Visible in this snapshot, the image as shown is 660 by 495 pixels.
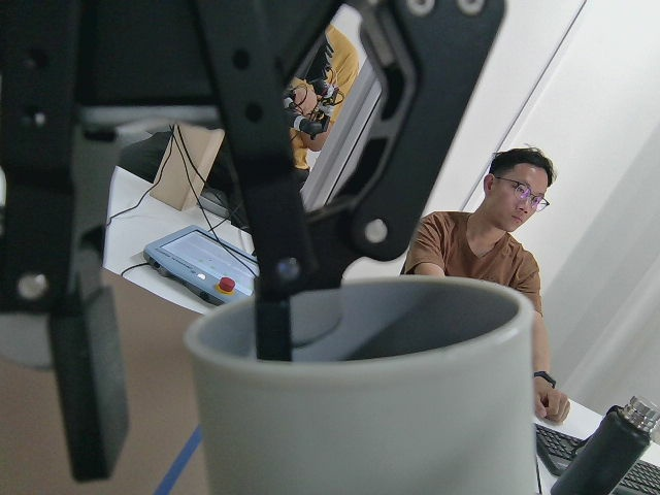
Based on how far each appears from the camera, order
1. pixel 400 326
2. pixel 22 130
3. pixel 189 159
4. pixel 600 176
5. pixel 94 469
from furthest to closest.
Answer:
pixel 600 176, pixel 189 159, pixel 400 326, pixel 94 469, pixel 22 130

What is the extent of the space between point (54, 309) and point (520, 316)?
0.348 feet

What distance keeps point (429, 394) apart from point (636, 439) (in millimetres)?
852

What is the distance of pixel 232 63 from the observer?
0.092 m

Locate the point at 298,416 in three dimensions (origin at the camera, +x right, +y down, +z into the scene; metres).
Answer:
(-0.006, 0.034, 0.094)

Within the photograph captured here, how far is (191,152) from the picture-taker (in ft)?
3.925

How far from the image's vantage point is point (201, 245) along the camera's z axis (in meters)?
1.007

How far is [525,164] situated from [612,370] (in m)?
1.297

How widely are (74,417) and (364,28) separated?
0.113 metres

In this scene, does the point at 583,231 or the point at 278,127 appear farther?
the point at 583,231

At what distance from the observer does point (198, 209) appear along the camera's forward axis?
1294 mm

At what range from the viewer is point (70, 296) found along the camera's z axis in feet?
0.328

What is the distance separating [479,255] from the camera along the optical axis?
5.176 ft

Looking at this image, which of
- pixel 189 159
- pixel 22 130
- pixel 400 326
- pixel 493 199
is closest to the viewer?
pixel 22 130

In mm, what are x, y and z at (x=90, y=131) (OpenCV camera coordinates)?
(-49, -23, 96)

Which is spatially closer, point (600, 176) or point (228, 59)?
point (228, 59)

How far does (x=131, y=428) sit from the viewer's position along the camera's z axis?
414 millimetres

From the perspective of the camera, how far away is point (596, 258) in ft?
8.003

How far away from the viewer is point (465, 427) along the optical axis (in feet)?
0.329

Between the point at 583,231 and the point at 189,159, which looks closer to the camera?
the point at 189,159

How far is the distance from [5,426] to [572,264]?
2581 mm

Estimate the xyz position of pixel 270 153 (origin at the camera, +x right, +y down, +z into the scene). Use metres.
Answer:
(-0.012, -0.019, 0.098)

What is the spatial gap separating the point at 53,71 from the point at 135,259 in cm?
87.3
